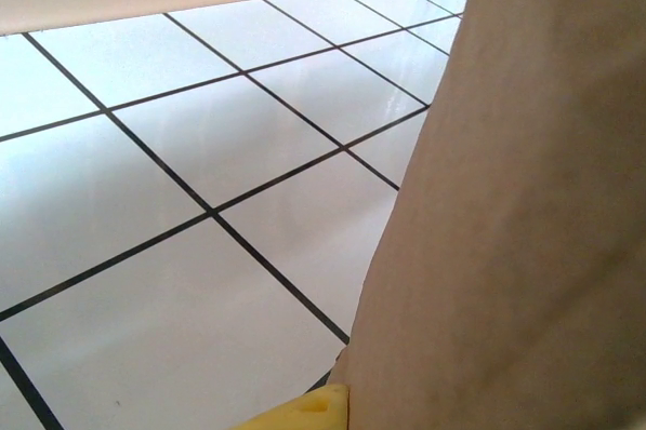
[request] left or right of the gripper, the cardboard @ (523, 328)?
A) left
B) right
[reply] B
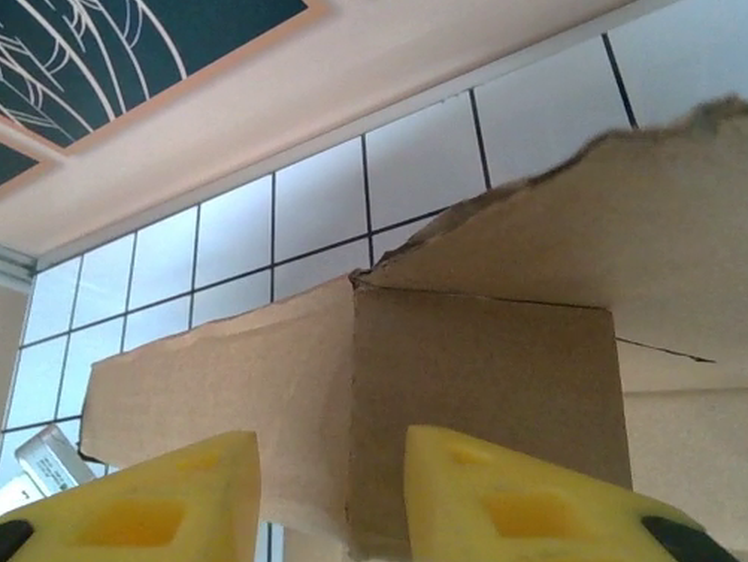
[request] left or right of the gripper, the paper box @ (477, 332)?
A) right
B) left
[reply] A
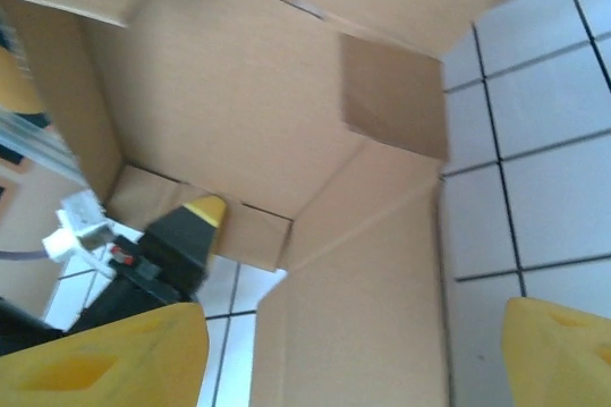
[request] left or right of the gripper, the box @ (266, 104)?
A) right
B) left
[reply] B
